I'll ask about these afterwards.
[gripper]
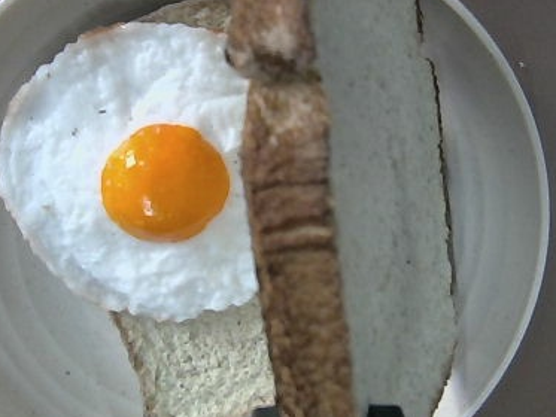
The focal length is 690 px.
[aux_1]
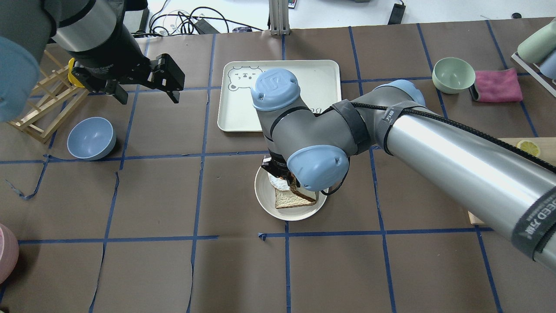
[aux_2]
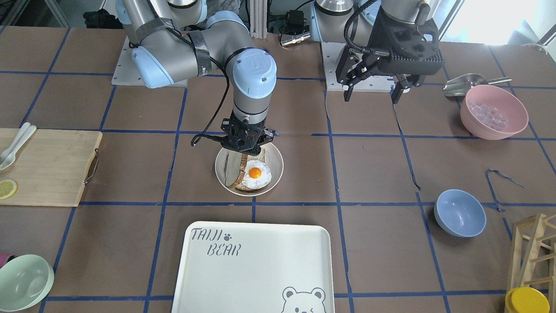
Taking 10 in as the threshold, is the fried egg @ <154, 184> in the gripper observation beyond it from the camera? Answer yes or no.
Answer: no
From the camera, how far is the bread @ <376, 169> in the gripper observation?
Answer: 6.2 in
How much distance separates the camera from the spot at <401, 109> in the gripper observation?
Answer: 7.0 in
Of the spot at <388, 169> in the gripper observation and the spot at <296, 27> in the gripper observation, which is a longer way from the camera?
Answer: the spot at <388, 169> in the gripper observation
